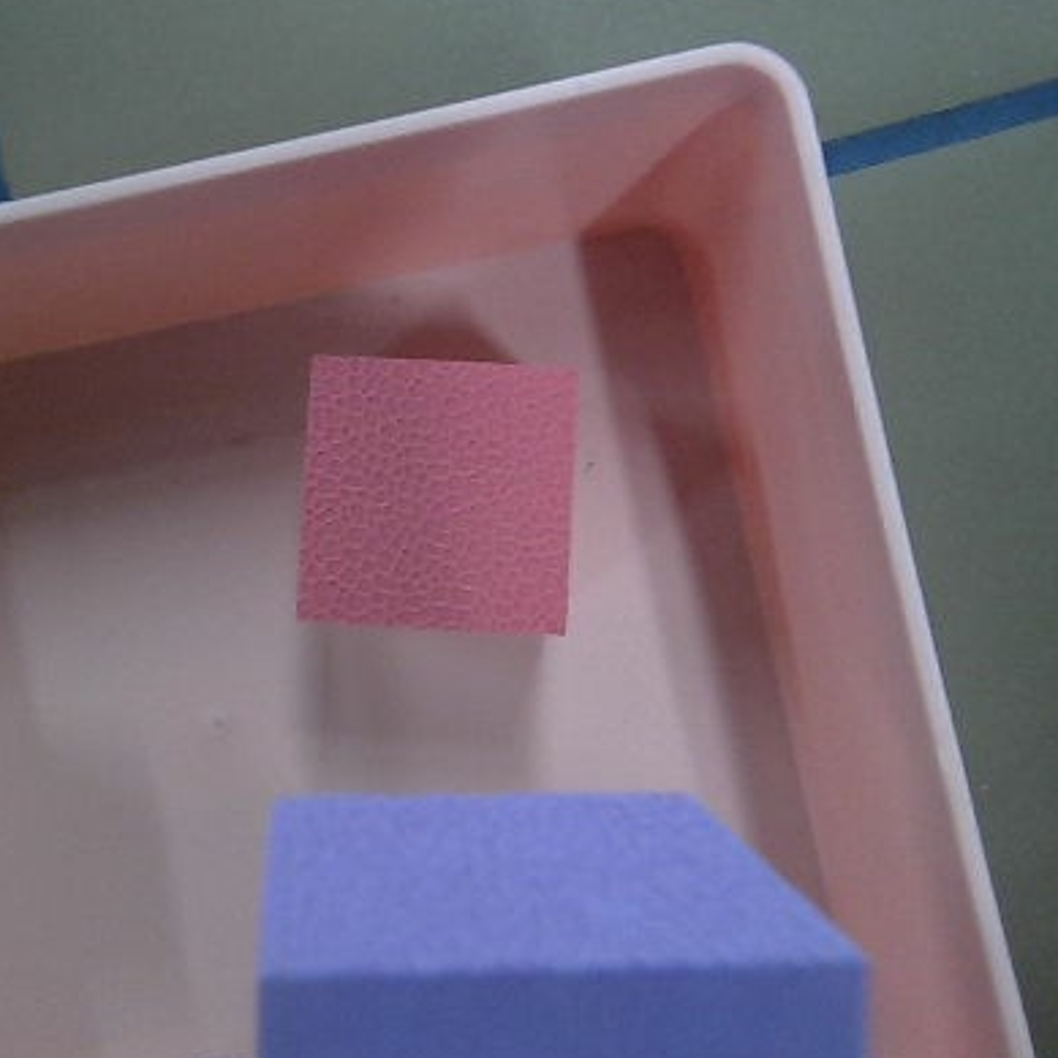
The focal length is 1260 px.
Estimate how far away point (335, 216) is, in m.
0.292
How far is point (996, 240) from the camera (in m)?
0.346
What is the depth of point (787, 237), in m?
0.263
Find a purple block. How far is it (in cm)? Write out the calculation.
Position in the image: (509, 942)
Edges: (265, 943), (849, 943)
Size in the image = 849 − 265 = 584 px
True size ≈ 5.5 cm
Distance = focal length × true size ÷ size in the image = 1260 × 5.5 ÷ 584 = 11.9 cm
